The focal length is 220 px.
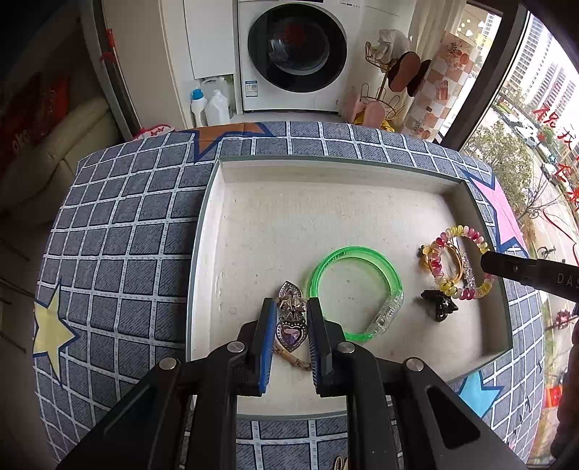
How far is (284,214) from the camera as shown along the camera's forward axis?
20.5 centimetres

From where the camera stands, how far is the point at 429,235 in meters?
0.21

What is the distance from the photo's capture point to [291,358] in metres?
0.15

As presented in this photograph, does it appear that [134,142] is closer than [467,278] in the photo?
No

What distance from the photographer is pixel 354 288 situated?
177 millimetres

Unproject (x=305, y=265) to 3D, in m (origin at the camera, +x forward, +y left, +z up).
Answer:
(0.184, -0.011, -0.015)

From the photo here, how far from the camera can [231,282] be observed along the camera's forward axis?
17.4 cm

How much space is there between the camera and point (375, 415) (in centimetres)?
4.2

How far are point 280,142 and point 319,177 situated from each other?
0.251 ft

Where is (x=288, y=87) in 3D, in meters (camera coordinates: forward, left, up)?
(0.924, 0.015, 0.813)

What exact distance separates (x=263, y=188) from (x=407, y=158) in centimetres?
20.3

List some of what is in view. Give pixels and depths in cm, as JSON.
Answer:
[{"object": "tray", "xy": [325, 169], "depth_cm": 21.0}, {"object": "heart-stone hair clip", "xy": [290, 318], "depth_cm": 15.2}]

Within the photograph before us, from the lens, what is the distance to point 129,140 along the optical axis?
861mm

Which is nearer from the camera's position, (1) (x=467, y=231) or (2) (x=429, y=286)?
(1) (x=467, y=231)

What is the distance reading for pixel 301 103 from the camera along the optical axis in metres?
1.11

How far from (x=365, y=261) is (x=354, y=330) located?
60 millimetres

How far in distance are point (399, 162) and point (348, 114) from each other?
3.548 ft

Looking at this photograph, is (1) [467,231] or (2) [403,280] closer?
(1) [467,231]
